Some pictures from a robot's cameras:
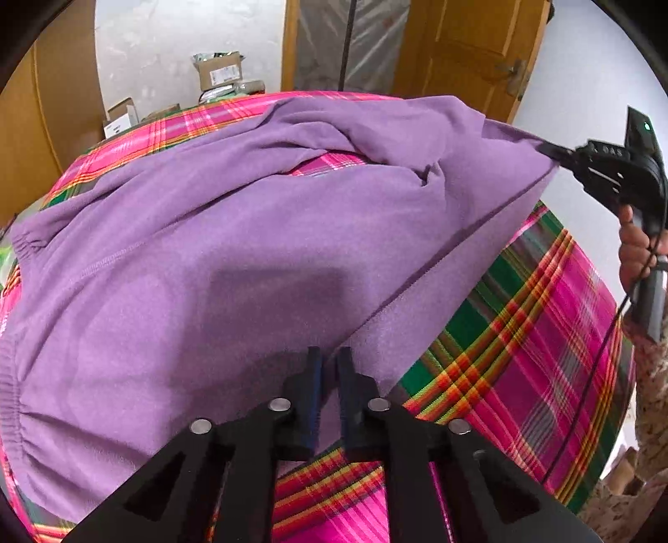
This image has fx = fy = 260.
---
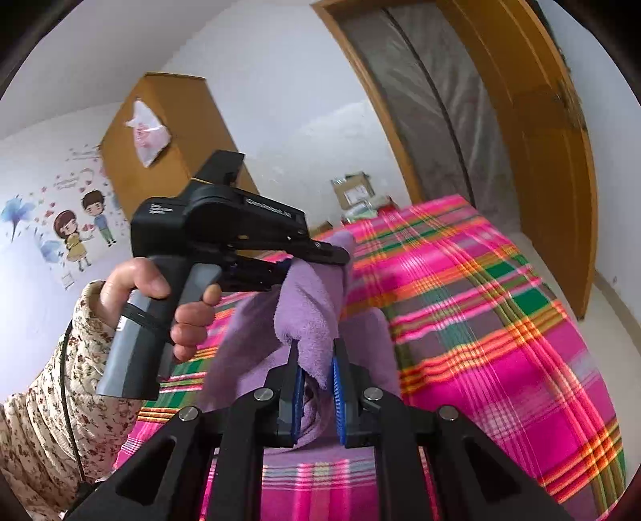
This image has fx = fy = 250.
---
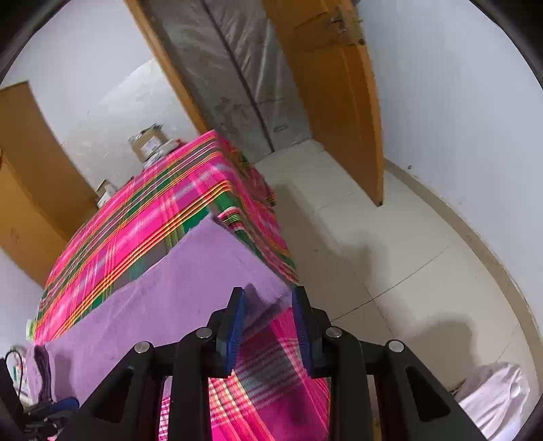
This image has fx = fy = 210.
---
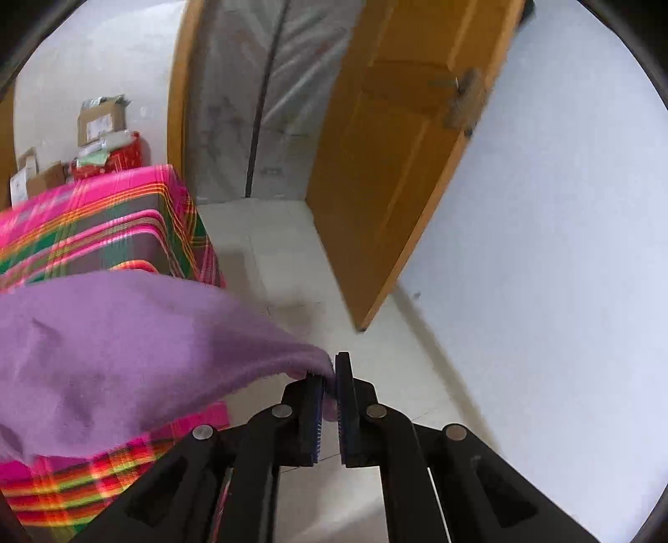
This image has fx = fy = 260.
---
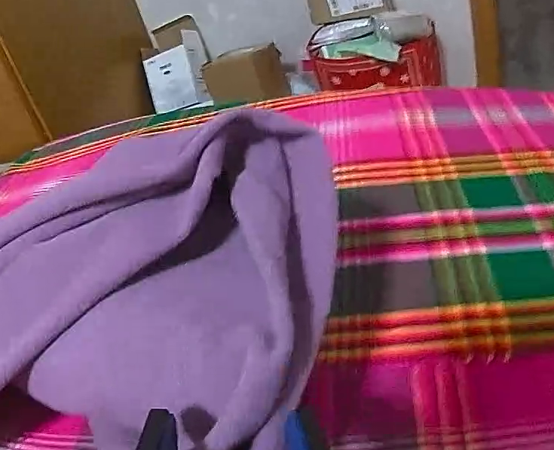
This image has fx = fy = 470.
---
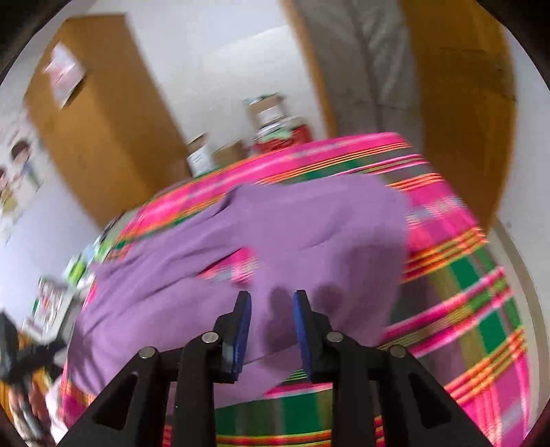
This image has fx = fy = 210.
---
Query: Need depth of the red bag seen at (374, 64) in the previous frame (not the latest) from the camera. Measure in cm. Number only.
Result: 95.6
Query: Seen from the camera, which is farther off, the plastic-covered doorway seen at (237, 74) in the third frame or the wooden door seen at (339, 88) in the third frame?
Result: plastic-covered doorway
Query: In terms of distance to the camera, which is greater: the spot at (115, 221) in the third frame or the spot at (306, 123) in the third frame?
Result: spot at (306, 123) in the third frame
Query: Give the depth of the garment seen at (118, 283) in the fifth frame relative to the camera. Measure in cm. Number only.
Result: 17.1
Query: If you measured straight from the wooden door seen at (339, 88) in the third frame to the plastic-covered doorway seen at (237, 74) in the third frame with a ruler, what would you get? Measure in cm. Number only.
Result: 89.9
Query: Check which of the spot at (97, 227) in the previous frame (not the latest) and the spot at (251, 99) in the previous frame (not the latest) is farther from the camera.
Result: spot at (251, 99) in the previous frame (not the latest)
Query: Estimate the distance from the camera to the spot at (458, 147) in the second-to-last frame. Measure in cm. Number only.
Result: 31.9
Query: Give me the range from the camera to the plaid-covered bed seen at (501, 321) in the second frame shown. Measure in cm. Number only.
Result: 19.7
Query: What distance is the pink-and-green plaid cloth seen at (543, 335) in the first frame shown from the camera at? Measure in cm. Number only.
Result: 15.9
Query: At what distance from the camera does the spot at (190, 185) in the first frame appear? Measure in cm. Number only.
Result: 17.8
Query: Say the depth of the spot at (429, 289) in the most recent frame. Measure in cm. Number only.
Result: 15.8
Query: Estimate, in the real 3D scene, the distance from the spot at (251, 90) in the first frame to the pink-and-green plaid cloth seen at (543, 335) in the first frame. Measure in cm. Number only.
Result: 120.6
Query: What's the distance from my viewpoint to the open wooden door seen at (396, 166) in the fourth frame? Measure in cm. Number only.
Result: 73.8
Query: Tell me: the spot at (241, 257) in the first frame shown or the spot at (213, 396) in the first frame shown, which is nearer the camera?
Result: spot at (213, 396) in the first frame shown
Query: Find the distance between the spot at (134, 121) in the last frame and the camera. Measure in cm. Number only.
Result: 85.7
